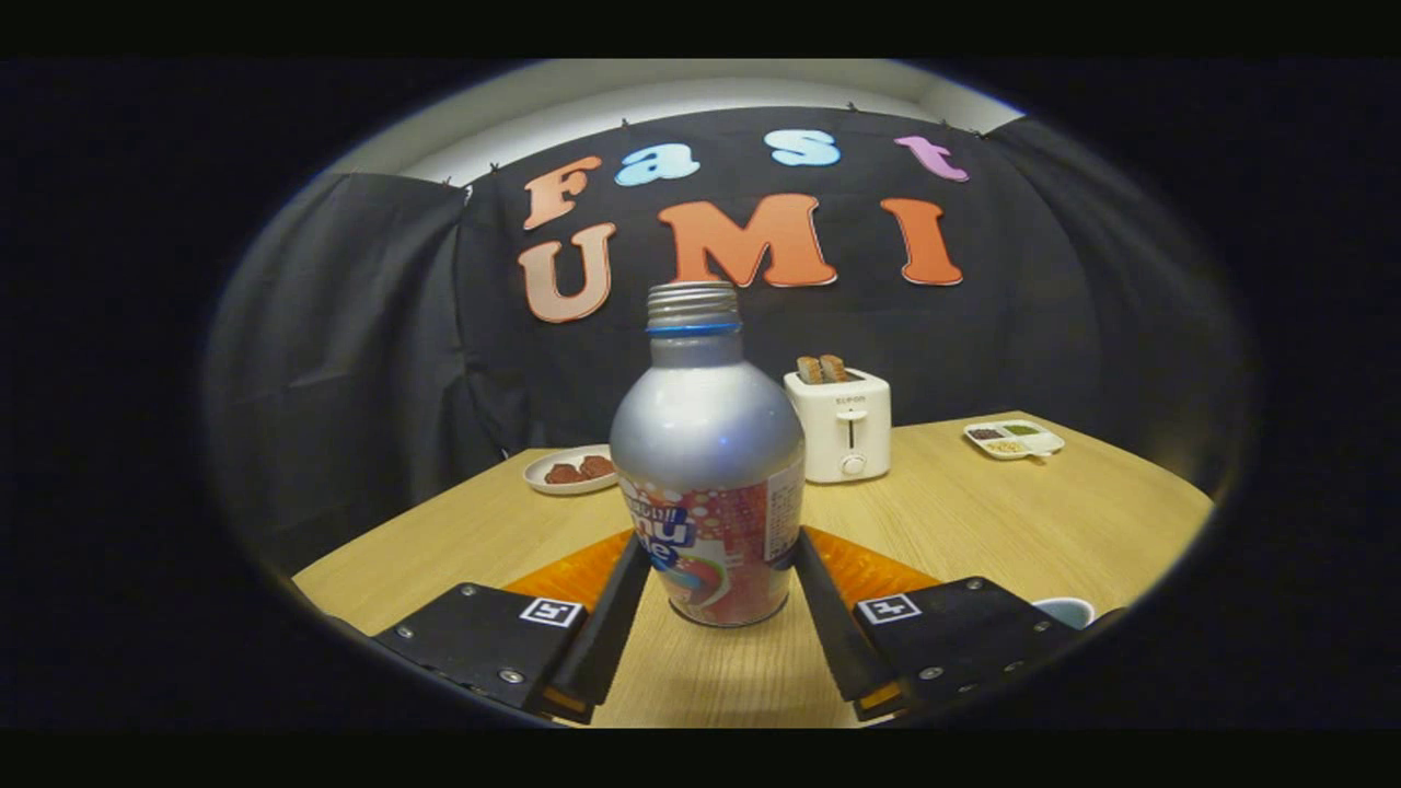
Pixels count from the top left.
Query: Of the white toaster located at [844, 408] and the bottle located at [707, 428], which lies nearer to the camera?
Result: The bottle.
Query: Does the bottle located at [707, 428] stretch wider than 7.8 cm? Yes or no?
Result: No.
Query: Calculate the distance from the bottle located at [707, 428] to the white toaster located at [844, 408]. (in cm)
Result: 35.4 cm.
